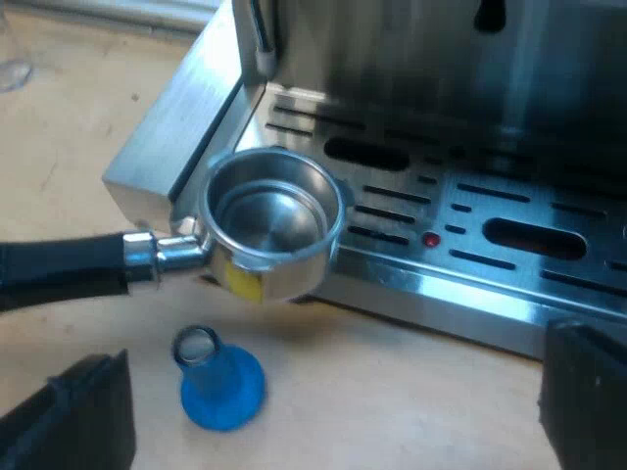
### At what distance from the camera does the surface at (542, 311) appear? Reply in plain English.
It's roughly 316 millimeters from the lens.

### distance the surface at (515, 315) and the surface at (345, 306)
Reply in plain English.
Around 112 millimeters.

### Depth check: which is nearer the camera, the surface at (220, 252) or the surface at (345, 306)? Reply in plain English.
The nearer one is the surface at (220, 252).

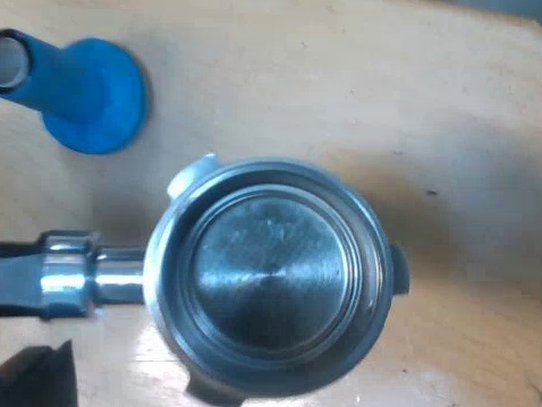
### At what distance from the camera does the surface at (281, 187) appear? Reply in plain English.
It's roughly 176 millimeters from the lens.

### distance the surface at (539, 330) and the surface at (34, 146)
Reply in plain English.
Around 237 millimeters.

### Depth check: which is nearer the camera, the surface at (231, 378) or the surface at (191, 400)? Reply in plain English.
The nearer one is the surface at (231, 378).

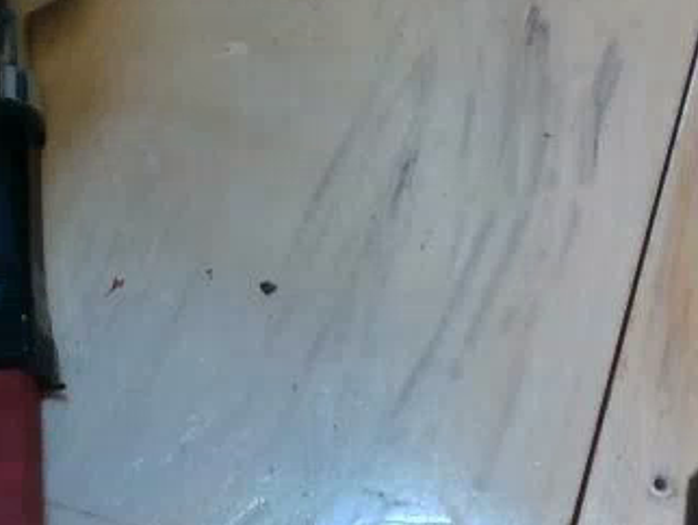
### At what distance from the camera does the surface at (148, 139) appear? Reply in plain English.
It's roughly 348 millimeters from the lens.

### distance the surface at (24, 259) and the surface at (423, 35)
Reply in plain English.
Around 127 millimeters.

